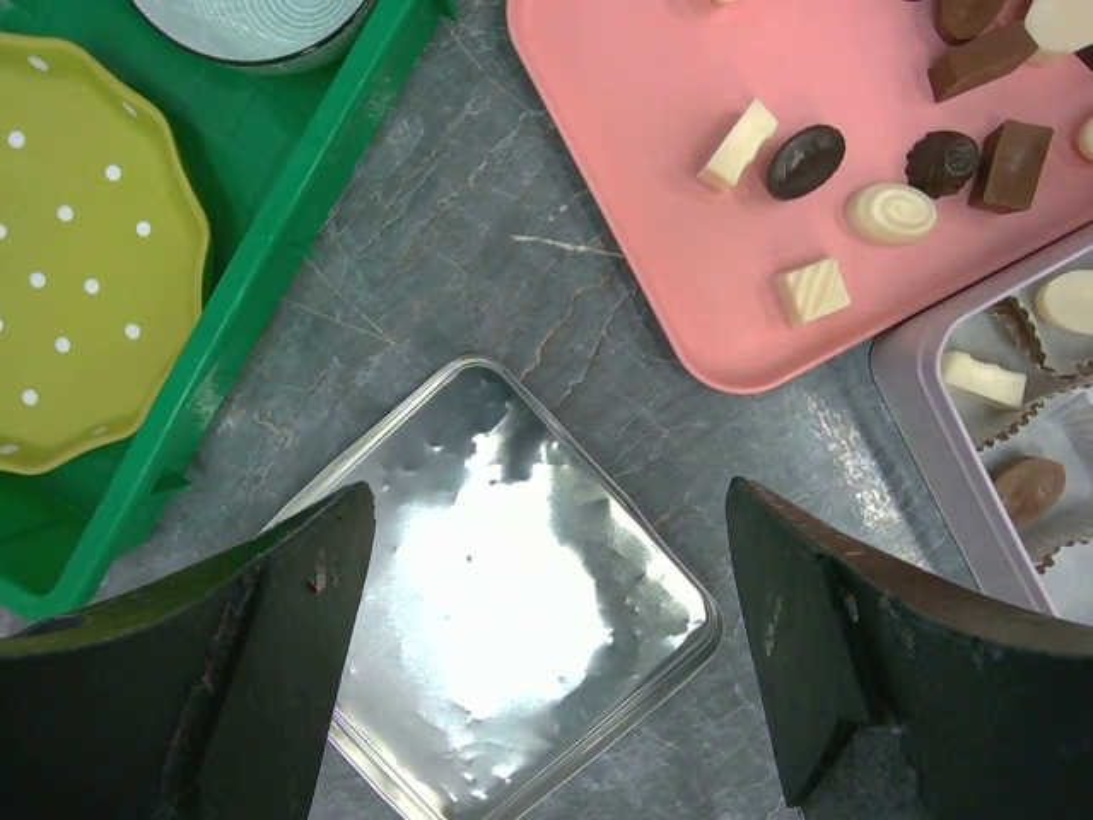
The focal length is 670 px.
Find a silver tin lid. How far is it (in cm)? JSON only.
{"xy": [514, 598], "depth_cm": 32.4}
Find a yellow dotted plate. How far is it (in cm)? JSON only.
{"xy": [67, 238], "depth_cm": 30.9}
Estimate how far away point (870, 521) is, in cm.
31.6
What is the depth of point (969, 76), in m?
0.278
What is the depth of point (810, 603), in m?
0.100
